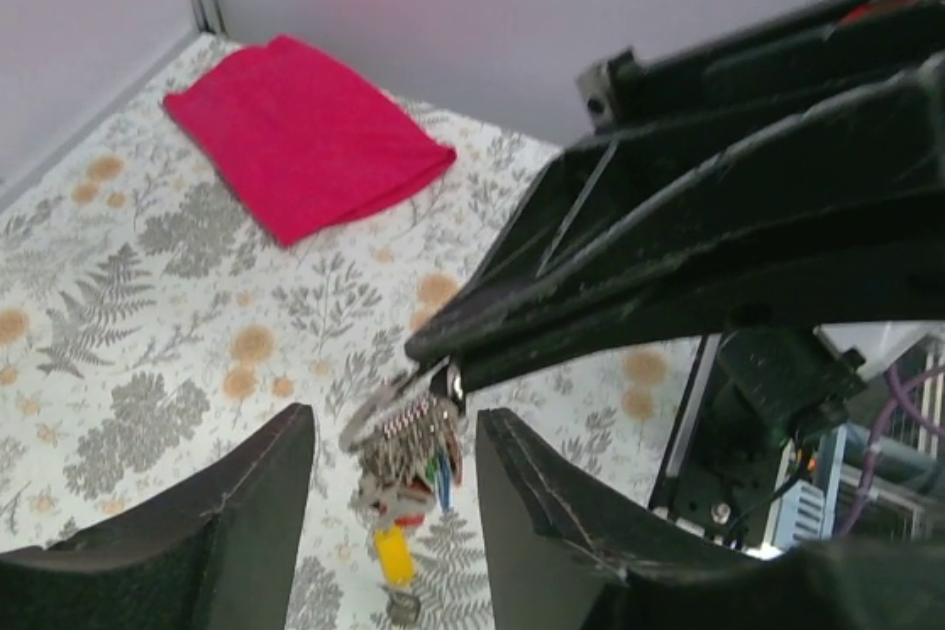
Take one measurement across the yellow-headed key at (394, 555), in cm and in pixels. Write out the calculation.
Physical size ≈ 4.3 cm
Endpoints: (386, 530), (404, 587)
Apparent size = sqrt((404 - 386)^2 + (587 - 530)^2) = 60 px
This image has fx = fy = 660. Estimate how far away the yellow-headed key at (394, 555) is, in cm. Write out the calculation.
Depth = focal length * physical size / apparent size = 660 * 4.3 / 60 = 47.3 cm
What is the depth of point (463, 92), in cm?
80.7
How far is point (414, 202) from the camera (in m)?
0.699
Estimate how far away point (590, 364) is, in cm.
59.2
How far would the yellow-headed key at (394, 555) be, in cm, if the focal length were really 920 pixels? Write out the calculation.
Depth = focal length * physical size / apparent size = 920 * 4.3 / 60 = 65.9 cm
